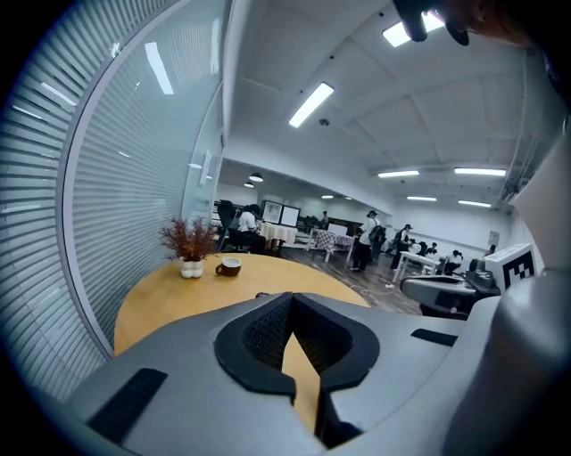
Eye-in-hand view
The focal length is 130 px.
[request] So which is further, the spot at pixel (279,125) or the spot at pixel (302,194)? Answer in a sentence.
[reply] Of the spot at pixel (279,125) and the spot at pixel (302,194), the more remote from the camera is the spot at pixel (302,194).
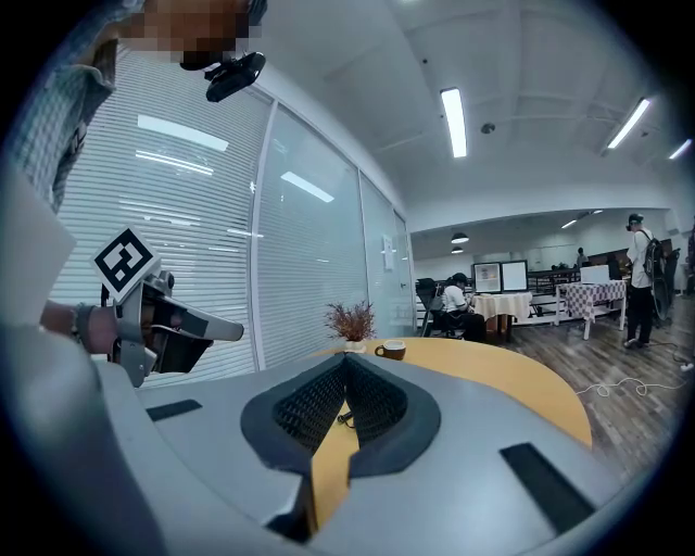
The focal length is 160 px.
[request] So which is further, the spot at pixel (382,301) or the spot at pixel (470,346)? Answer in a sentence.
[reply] Of the spot at pixel (382,301) and the spot at pixel (470,346), the more remote from the camera is the spot at pixel (382,301).
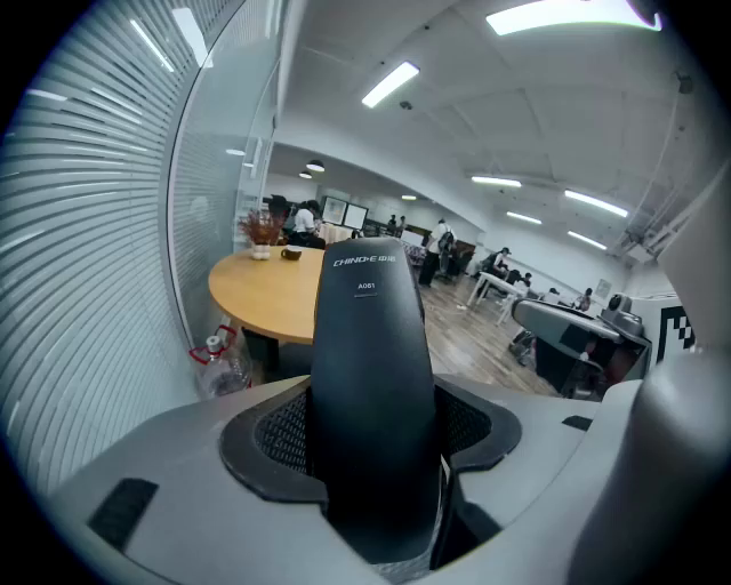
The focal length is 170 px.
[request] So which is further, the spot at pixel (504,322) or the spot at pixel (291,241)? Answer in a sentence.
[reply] Of the spot at pixel (504,322) and the spot at pixel (291,241), the more remote from the camera is the spot at pixel (504,322).
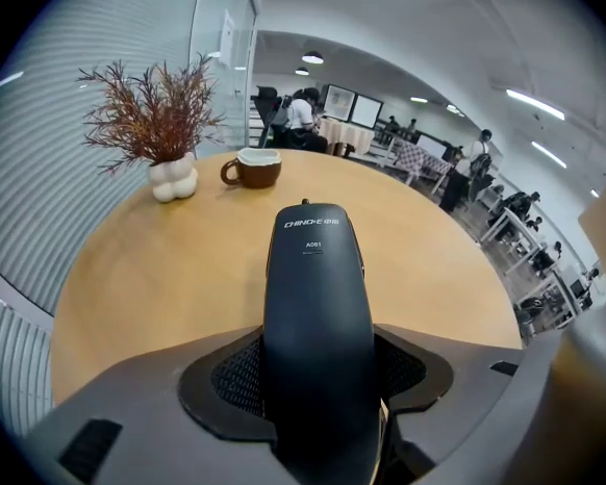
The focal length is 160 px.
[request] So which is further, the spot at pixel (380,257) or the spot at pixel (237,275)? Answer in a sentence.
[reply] Of the spot at pixel (380,257) and the spot at pixel (237,275), the more remote from the camera is the spot at pixel (380,257).
